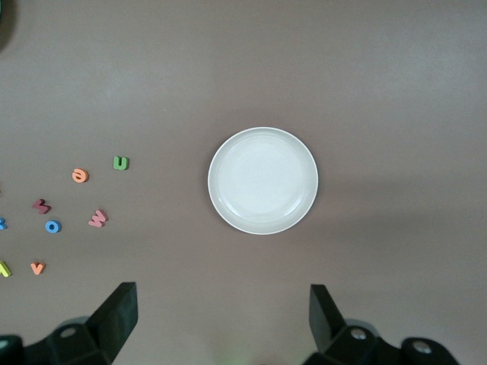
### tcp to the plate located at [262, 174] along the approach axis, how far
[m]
0.388 m.

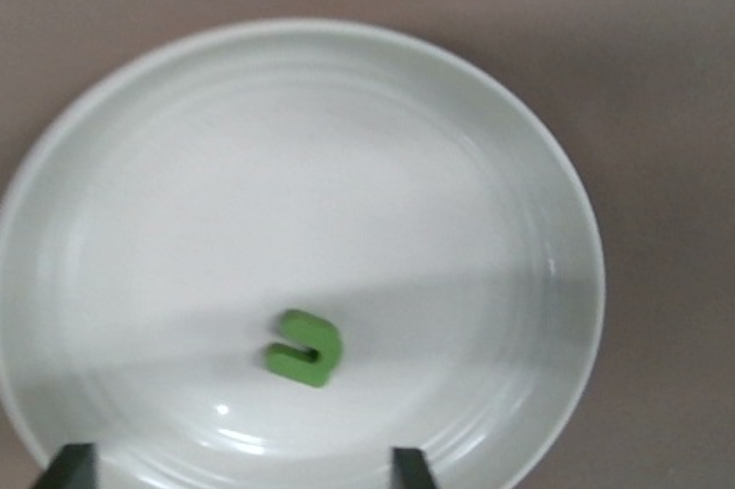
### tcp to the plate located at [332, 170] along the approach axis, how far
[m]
0.064 m.

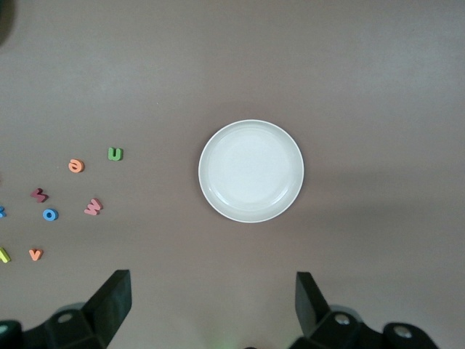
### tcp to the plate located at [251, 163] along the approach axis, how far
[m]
0.387 m.

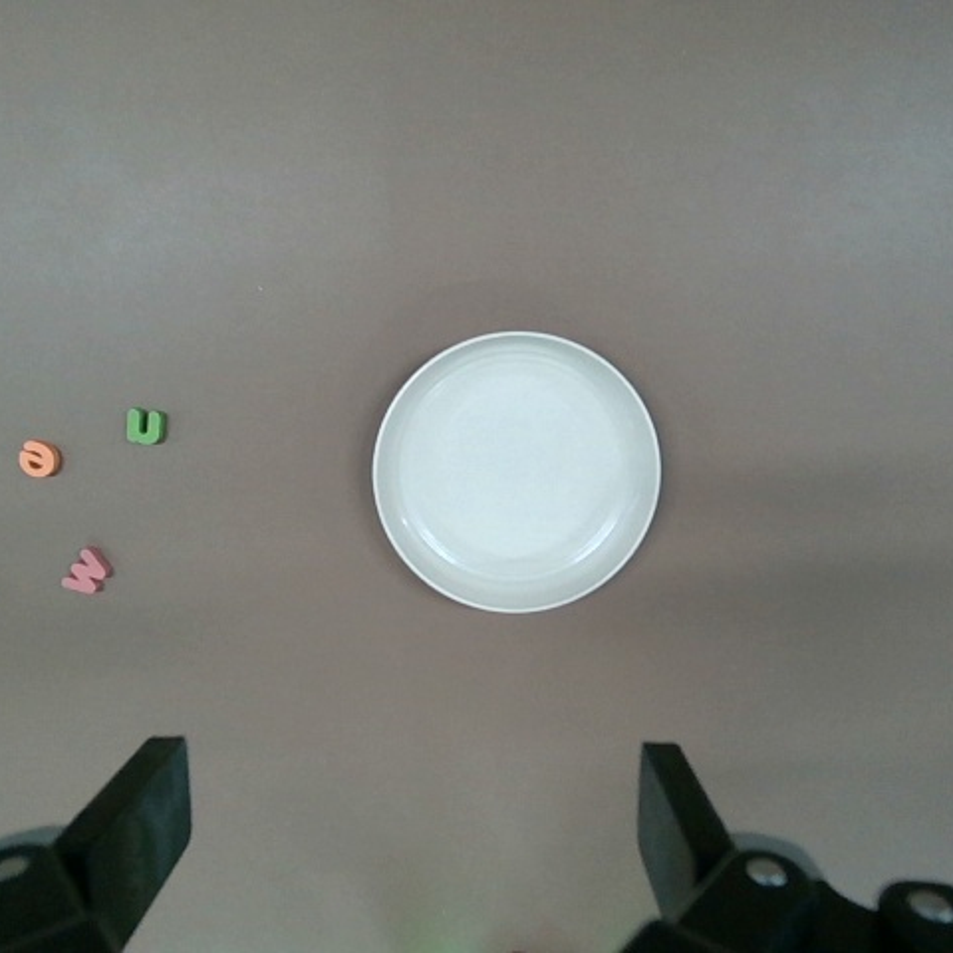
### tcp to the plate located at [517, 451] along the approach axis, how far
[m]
0.388 m.

